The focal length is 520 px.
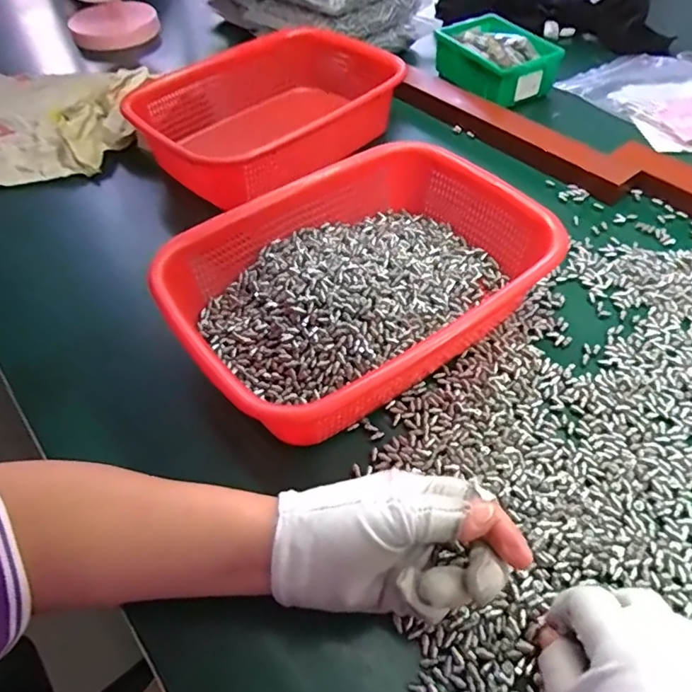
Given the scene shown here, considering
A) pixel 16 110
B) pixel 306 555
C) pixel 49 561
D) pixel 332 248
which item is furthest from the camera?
pixel 16 110

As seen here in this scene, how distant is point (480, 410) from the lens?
37.5 cm

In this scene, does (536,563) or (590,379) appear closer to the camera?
(536,563)

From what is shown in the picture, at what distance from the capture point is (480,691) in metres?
0.271

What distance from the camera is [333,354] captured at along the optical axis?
38.5 centimetres

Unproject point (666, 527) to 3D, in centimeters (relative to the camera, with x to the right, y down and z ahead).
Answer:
(19.7, 11.2, 32.1)

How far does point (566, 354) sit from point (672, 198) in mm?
239

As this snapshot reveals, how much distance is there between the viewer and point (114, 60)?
2.700ft

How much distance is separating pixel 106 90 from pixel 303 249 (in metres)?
0.413

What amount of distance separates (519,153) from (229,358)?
1.368 ft

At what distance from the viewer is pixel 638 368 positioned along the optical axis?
0.396 m

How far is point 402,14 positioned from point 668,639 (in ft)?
2.578

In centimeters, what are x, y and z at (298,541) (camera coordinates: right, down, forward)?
(-2.3, 9.4, 25.1)

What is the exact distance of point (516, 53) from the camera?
65.5 centimetres

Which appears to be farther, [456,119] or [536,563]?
[456,119]

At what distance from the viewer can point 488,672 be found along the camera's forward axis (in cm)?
27.5

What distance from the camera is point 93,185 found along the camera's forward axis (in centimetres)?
60.5

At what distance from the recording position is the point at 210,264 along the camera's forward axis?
0.433 meters

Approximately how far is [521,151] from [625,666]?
529mm

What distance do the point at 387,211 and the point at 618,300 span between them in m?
0.223

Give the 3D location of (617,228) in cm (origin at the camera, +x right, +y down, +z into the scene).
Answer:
(26.2, -11.3, 50.4)

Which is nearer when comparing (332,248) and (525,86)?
(332,248)

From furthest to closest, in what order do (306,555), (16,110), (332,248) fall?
(16,110)
(332,248)
(306,555)
